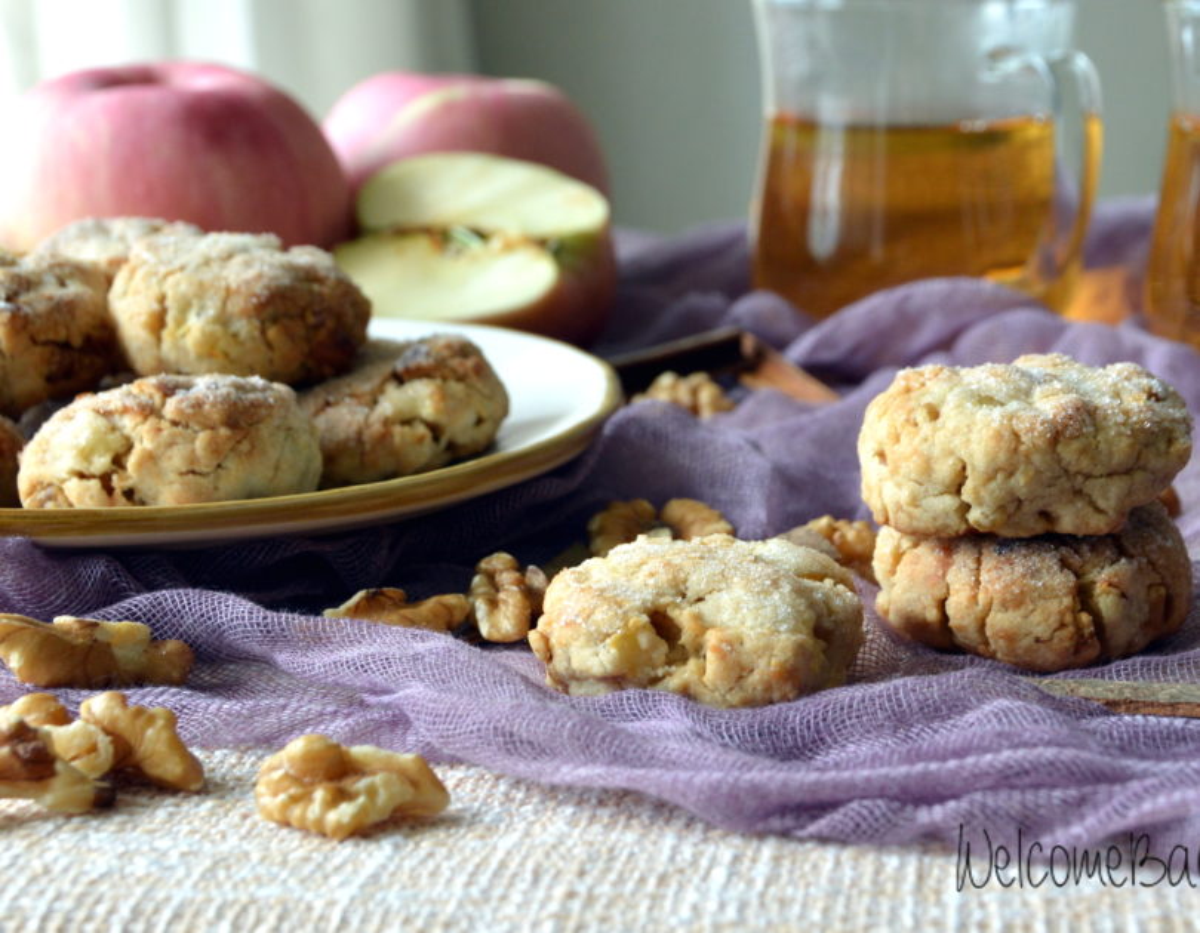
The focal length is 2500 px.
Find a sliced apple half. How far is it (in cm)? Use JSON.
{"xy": [483, 245], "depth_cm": 64.9}
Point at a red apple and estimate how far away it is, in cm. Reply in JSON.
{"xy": [462, 125], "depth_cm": 70.9}
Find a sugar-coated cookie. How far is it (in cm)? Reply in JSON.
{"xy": [701, 621], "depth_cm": 38.6}
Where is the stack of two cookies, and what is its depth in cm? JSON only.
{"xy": [1027, 508], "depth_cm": 39.4}
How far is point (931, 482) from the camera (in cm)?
39.6
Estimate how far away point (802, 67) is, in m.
0.618
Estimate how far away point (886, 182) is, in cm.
60.7
